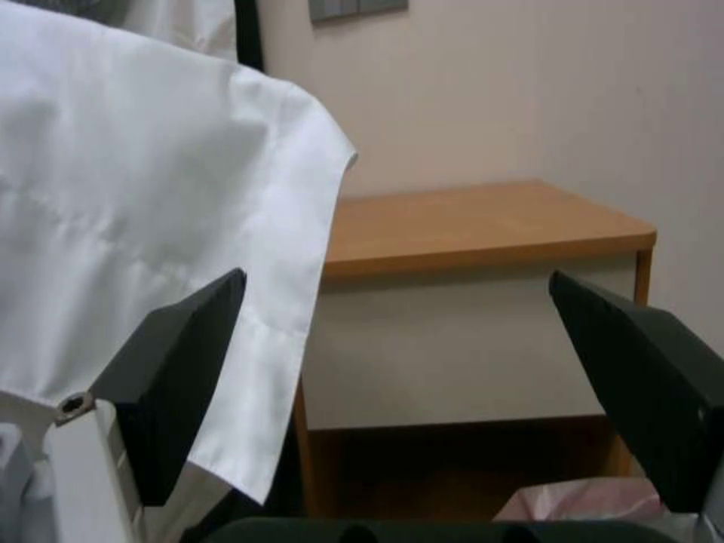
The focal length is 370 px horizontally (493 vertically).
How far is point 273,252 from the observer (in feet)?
0.440

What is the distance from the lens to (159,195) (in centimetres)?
13.1

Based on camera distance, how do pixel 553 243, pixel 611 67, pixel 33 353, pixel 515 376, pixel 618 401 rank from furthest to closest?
pixel 611 67 → pixel 515 376 → pixel 553 243 → pixel 33 353 → pixel 618 401

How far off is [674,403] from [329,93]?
661 millimetres

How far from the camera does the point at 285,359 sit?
5.00 inches

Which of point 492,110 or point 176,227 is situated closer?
point 176,227

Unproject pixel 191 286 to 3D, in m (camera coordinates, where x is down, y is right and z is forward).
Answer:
(0.004, -0.064, 0.136)

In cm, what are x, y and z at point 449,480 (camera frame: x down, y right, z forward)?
(27.3, 15.1, 63.9)

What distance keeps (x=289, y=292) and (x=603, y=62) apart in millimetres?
713

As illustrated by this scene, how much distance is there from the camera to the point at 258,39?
643mm

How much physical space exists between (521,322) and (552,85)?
0.412m

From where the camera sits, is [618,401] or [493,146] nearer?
[618,401]

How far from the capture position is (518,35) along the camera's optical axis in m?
0.625

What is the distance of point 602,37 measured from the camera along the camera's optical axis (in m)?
0.615

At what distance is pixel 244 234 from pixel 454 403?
338mm

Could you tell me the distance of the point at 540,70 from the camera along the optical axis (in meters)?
0.634

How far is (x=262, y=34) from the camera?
25.81 inches
